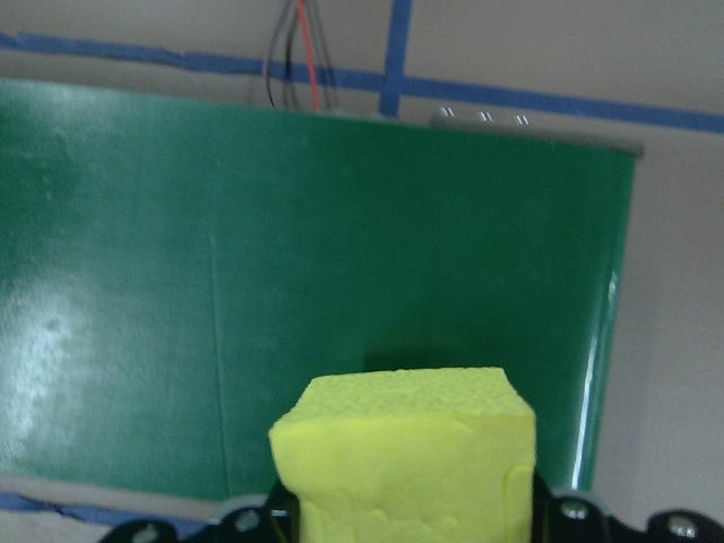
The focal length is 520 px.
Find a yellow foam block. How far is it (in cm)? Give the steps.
Location: (405, 455)
Edge pixels: (274, 455), (534, 455)
Size in pixels = 534 - 274 = 260 px
True size ~ 6.4 cm
Depth = focal length * true size / size in pixels = 520 * 6.4 / 260 = 12.8 cm
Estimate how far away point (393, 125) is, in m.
0.193
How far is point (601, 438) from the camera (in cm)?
26.2
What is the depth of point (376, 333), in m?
0.194
